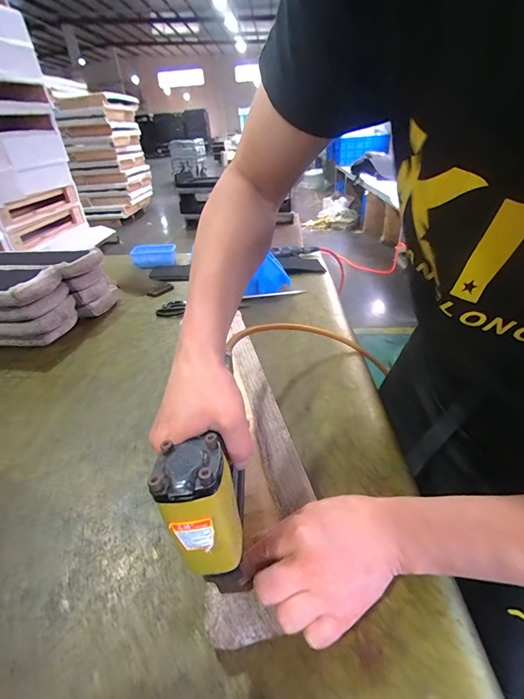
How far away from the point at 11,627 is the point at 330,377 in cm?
49.2

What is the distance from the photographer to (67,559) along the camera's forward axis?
0.35m

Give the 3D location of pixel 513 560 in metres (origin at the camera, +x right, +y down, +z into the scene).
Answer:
(0.183, 0.153, 0.249)

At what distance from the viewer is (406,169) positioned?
0.872 ft

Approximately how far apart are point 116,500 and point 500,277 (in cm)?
45.2

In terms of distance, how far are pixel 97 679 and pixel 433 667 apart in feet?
0.88

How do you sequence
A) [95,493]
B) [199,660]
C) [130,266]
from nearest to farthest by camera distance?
[199,660] < [95,493] < [130,266]

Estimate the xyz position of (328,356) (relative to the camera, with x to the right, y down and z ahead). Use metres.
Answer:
(0.125, 0.014, 0.648)

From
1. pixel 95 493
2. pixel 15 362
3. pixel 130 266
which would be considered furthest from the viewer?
pixel 130 266

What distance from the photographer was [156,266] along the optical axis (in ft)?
3.64

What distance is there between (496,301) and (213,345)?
23.2 cm

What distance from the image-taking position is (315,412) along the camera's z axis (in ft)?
1.74

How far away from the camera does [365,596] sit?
10.66 inches

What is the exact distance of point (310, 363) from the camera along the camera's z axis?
2.095 ft

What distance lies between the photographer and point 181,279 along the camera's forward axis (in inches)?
39.62

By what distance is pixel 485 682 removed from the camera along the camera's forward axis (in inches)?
10.58

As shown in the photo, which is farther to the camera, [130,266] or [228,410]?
[130,266]

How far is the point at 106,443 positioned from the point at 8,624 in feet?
0.70

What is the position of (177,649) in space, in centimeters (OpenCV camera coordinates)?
(-7.2, 25.6, 29.2)

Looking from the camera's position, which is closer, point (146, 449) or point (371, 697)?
point (371, 697)

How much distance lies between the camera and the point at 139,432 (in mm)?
509

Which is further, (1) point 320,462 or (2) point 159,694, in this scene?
(1) point 320,462

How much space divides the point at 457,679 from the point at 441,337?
0.34 meters
